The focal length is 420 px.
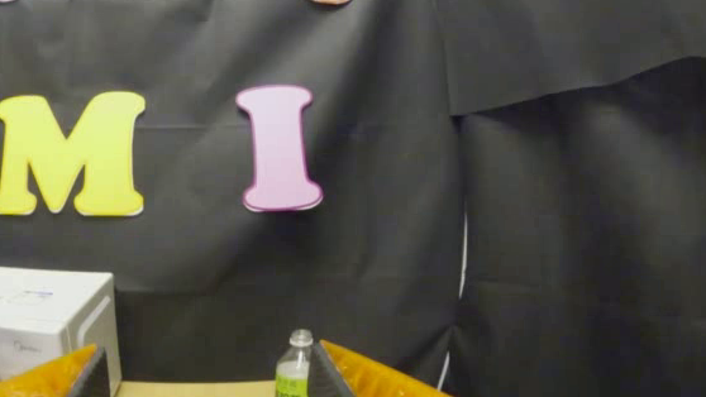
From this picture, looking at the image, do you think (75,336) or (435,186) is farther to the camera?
(435,186)

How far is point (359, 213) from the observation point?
82.7 centimetres

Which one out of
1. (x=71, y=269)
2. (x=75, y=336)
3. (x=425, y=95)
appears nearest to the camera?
(x=75, y=336)

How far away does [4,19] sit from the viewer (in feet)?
1.840

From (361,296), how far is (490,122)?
474 millimetres

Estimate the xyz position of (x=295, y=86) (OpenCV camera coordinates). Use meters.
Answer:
(-0.105, -0.253, 0.779)

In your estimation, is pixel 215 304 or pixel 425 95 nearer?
pixel 215 304

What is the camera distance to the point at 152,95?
69.4 centimetres

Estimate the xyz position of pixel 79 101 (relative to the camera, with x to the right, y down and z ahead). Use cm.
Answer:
(-52.6, -22.6, 64.1)

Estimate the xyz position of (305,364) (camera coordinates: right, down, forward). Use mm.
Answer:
(-45, 240, 478)

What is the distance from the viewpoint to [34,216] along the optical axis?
60.3 centimetres

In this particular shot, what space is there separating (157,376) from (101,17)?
2.878 feet

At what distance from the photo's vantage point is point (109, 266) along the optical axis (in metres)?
0.650

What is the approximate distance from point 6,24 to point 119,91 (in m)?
0.362

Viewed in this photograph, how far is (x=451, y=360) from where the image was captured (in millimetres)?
883

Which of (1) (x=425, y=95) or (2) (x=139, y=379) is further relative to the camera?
(1) (x=425, y=95)

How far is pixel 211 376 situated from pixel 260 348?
11.7 cm

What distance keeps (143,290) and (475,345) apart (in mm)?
708

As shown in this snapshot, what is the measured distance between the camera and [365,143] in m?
0.832

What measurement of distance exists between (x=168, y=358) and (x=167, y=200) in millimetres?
360

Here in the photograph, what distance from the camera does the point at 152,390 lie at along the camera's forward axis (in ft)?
1.950

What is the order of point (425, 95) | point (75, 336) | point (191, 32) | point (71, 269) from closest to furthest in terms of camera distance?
point (75, 336), point (71, 269), point (191, 32), point (425, 95)

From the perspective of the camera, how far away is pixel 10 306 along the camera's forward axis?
344mm
